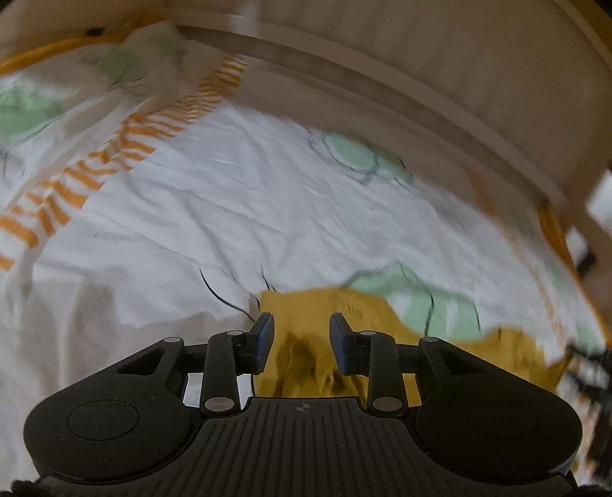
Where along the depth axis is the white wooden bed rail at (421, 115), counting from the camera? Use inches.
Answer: About 31.3 inches from the camera.
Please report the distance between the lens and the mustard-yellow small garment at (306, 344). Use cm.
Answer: 19.5 centimetres.
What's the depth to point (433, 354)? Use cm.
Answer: Looks like 8.4 centimetres.
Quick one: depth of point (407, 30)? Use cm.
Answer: That's 63.4 centimetres.
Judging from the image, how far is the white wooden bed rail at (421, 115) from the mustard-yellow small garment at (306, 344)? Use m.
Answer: approx 0.887 metres
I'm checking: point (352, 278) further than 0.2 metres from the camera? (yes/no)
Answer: Yes.
